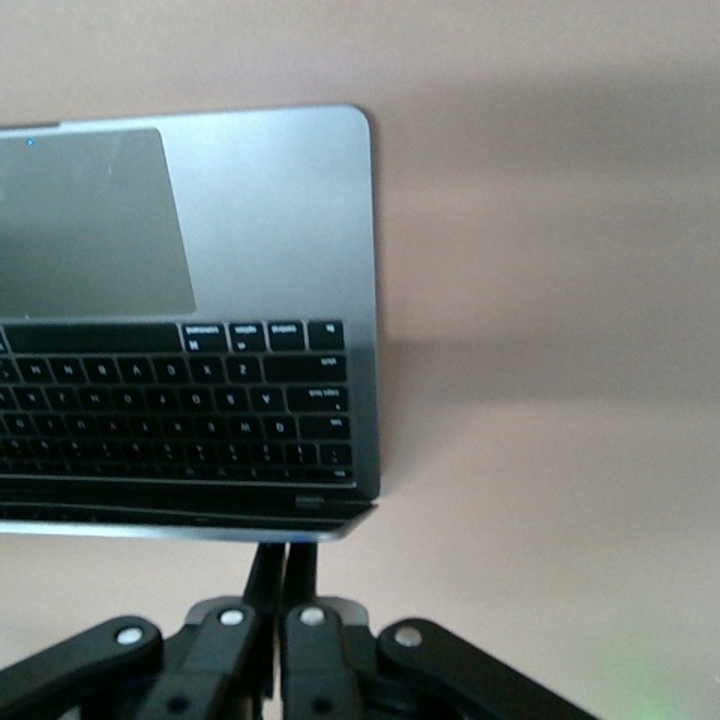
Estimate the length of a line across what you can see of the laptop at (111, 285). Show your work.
Real size ≈ 19.0 cm
Edges: (111, 120), (111, 534)
Size in pixels = 534 - 120 = 414 px
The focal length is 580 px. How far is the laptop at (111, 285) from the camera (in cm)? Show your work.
Distance from the camera = focal length * real size / size in pixels = 580 * 19.0 / 414 = 26.6 cm
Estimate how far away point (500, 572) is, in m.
0.36
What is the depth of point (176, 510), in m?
0.30
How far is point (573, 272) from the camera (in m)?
0.26
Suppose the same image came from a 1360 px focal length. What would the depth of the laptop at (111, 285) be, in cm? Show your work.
Distance from the camera = focal length * real size / size in pixels = 1360 * 19.0 / 414 = 62.4 cm
